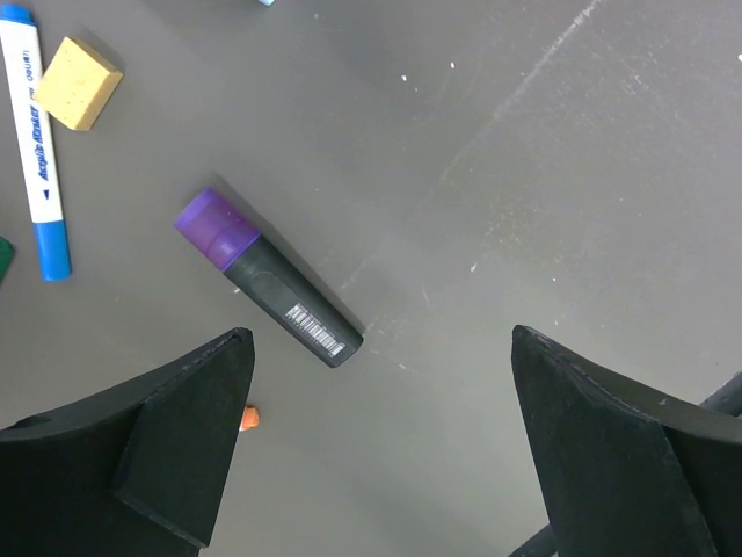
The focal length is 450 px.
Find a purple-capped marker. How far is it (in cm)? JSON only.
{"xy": [268, 280], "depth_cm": 21.3}
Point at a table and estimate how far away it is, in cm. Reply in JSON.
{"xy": [580, 174], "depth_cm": 20.6}
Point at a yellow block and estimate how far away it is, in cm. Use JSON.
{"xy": [80, 81], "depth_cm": 19.4}
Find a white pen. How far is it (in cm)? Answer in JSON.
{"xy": [34, 139], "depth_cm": 20.6}
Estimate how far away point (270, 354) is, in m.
0.242
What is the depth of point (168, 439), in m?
0.092
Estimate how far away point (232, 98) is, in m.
0.203
